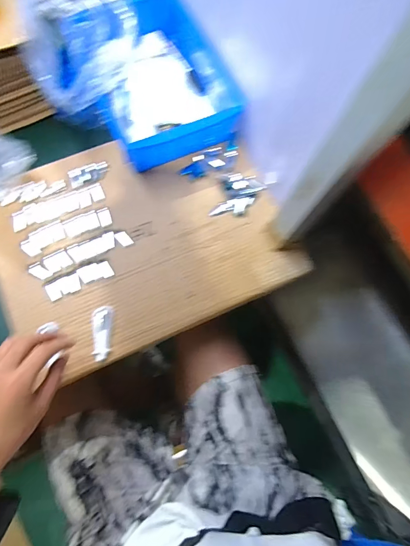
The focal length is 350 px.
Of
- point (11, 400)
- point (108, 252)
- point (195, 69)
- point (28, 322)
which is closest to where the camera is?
point (11, 400)

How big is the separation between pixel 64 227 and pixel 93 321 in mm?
164

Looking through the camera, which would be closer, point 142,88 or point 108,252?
point 108,252

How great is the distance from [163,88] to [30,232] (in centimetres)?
36.9

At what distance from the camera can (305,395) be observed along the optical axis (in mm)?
1214

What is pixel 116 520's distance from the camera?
529 millimetres

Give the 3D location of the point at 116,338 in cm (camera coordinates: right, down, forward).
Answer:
(-13.2, 9.7, 51.2)

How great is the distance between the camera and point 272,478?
54.3 centimetres

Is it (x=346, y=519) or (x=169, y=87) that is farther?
(x=169, y=87)

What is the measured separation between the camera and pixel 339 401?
2.950 feet

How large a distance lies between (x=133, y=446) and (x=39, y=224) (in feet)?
1.383

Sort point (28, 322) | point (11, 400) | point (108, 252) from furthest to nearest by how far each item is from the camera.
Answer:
point (108, 252) → point (28, 322) → point (11, 400)

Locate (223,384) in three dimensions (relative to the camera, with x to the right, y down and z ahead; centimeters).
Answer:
(3.1, 19.5, 61.5)

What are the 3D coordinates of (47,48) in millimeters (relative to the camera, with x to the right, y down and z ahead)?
(-232, -331, 501)

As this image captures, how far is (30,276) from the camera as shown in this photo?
0.526 metres

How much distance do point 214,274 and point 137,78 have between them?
408mm

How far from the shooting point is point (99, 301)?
53.2 cm

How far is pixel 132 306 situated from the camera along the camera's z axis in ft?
1.762

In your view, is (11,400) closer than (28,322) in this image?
Yes

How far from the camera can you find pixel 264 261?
0.574 metres

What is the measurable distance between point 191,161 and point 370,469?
31.68 inches

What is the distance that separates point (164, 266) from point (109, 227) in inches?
4.42

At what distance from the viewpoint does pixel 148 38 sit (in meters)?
0.656
